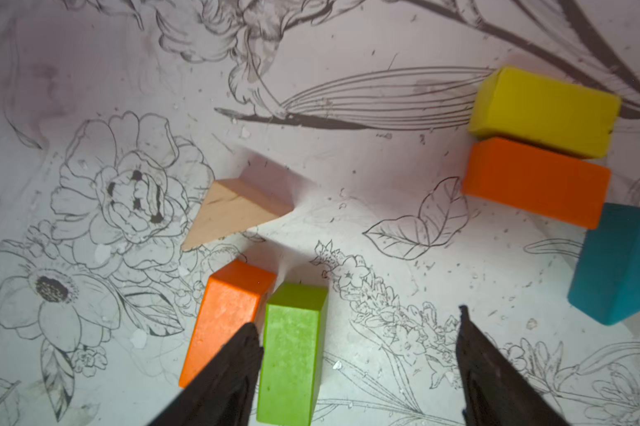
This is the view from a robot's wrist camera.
To avoid the green block at (295, 313), the gripper should sidestep right.
The tan triangle, when compared with the yellow block at (540, 111) in the photo, sits on the left.
Horizontally, the gripper falls on this side of the orange block at (540, 181) in the photo: left
In this shot, the vertical image direction of the tan triangle with respect to the yellow block at (540, 111) is down.
Gripper direction (vertical, image) to get away from the orange block at (540, 181): down.
Along the image's vertical axis, the tan triangle is displaced from the green block at (295, 313) in this direction: up.
